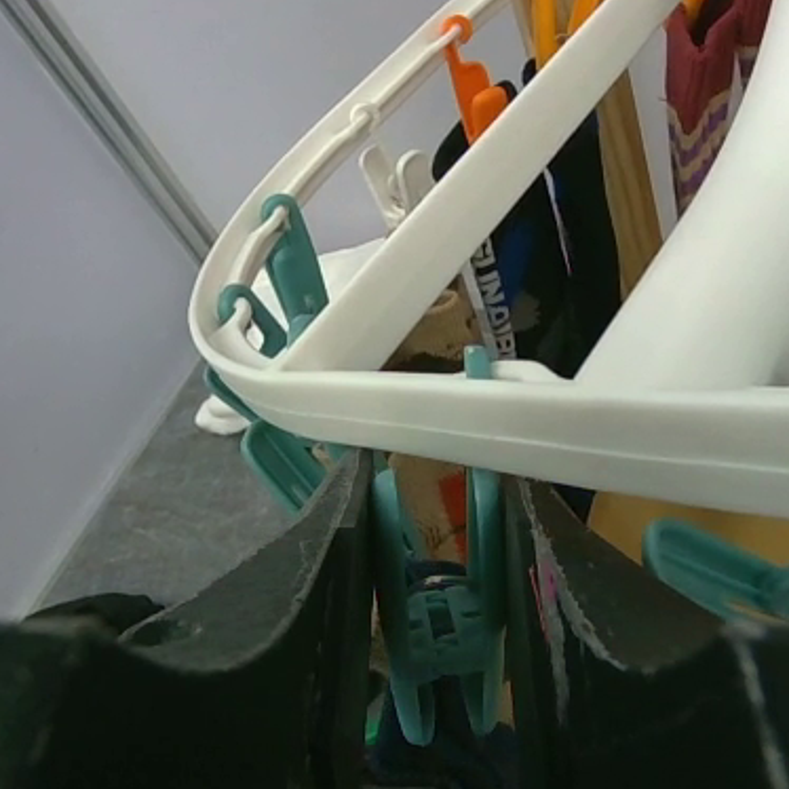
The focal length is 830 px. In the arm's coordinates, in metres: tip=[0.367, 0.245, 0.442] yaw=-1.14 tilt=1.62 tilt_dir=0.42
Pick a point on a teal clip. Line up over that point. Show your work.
Teal clip: at (446, 631)
Going straight down, the gripper lands at: (441, 473)
Error right in the image ≈ -0.002 m
Error up in the image ≈ -0.026 m
Image right, in the arm's axes = (cos(yaw), sin(yaw)) = (cos(-1.14), sin(-1.14)) = (0.418, -0.909)
Image up, in the arm's axes = (-sin(yaw), cos(yaw)) = (0.909, 0.418)
Move = error right * image right + error up * image up = -0.002 * (0.418, -0.909) + (-0.026) * (0.909, 0.418) = (-0.024, -0.009) m
Goal = tip + move = (0.367, 0.245) + (-0.024, -0.009) = (0.343, 0.236) m
Length of the move = sqrt((-0.024)^2 + (-0.009)^2) = 0.026 m
Lined up to begin with (within 0.02 m)? 0.026 >= 0.02, so no
